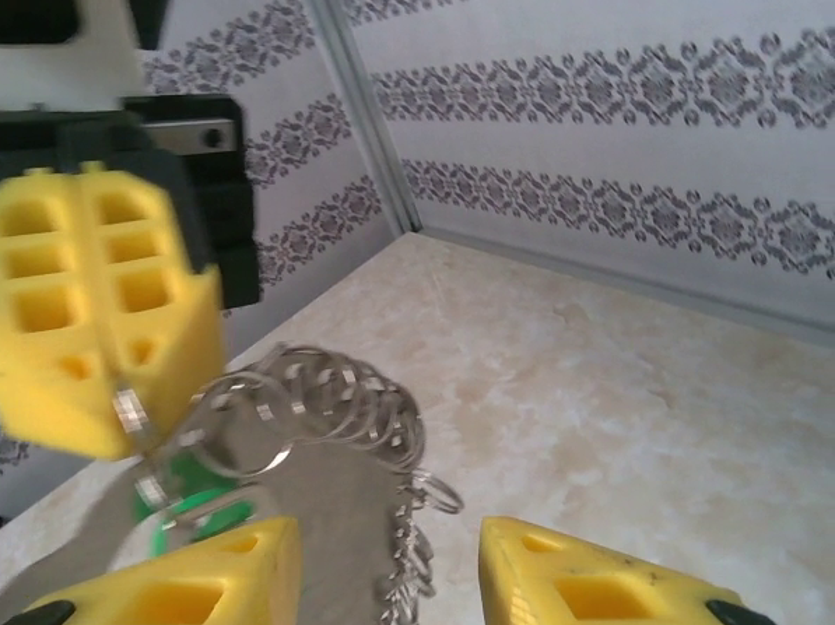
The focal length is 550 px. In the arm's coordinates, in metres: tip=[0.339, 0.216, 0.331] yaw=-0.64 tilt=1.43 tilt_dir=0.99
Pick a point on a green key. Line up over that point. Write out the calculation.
Green key: pixel (199, 478)
Spot straight below the gripper: below the image
Error right in the image ≈ -0.037 m
Error up in the image ≈ 0.018 m
Image right, in the arm's axes = (cos(yaw), sin(yaw)) = (cos(-0.64), sin(-0.64)) = (0.802, -0.597)
Image up, in the arm's axes = (-sin(yaw), cos(yaw)) = (0.597, 0.802)
Move = error right × image right + error up × image up = -0.037 × (0.802, -0.597) + 0.018 × (0.597, 0.802) = (-0.019, 0.037) m
Goal = tip + move = (0.339, 0.216) + (-0.019, 0.037) = (0.320, 0.253) m
Distance to move = √((-0.019)² + 0.037²) = 0.042 m
Lined up to begin with (within 0.02 m)? 0.042 ≥ 0.02, so no
